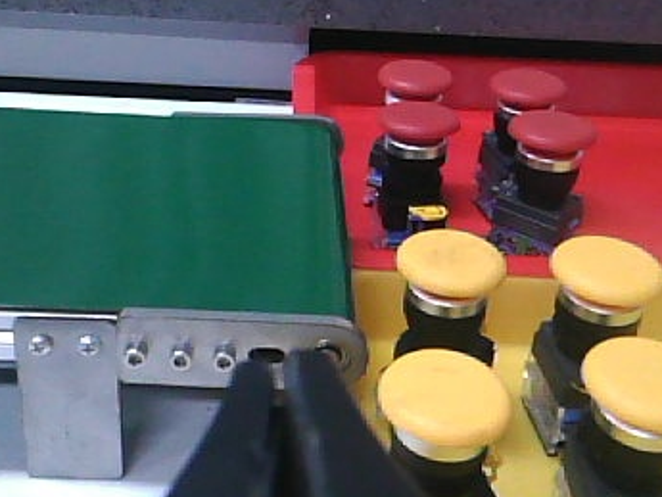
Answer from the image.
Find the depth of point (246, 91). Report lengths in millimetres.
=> 620 mm
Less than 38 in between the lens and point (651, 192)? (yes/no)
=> yes
